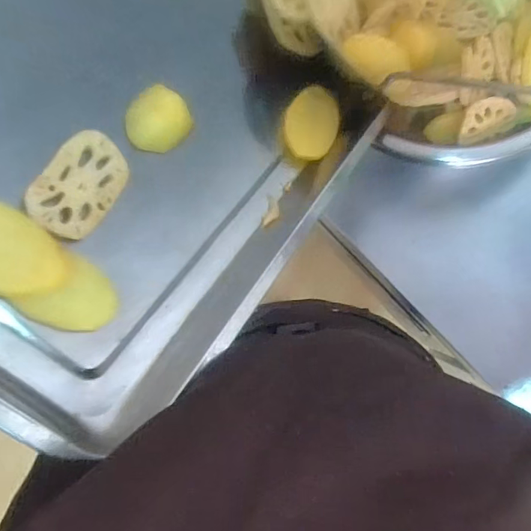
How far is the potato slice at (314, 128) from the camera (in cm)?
47.9
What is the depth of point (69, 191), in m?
0.318
